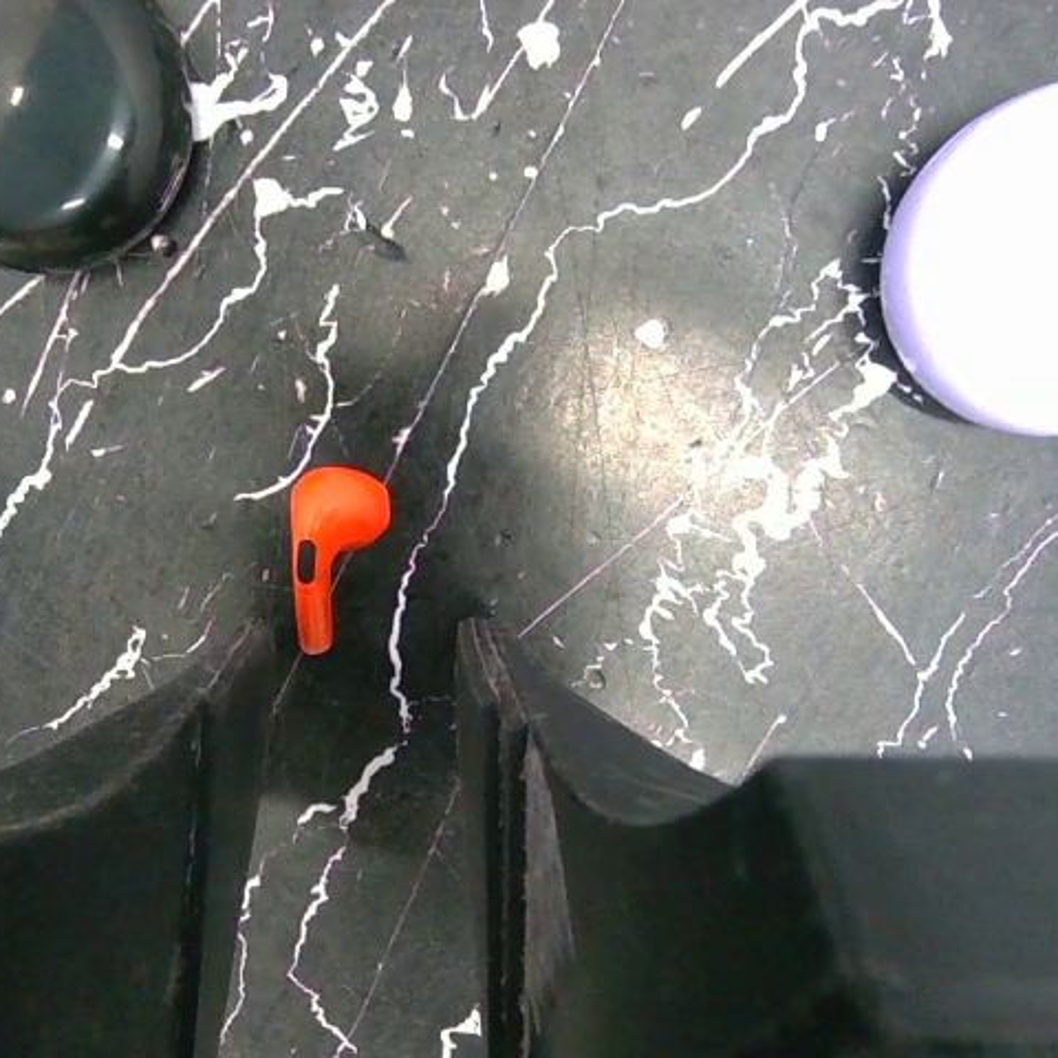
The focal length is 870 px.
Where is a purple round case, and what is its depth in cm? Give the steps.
Position in the image: (1010, 254)
Edge pixels: (997, 106), (997, 428)
Apparent size = 428 - 106 = 322 px
Real size ≈ 4.5 cm
Distance from the camera = focal length × real size / apparent size = 870 × 4.5 / 322 = 12.2 cm
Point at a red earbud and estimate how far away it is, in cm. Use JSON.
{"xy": [329, 541], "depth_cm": 13.9}
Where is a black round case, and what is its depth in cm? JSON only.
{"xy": [25, 122], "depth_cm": 12.4}
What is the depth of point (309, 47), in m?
0.14
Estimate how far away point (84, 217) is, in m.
0.13
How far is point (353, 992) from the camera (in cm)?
16.8
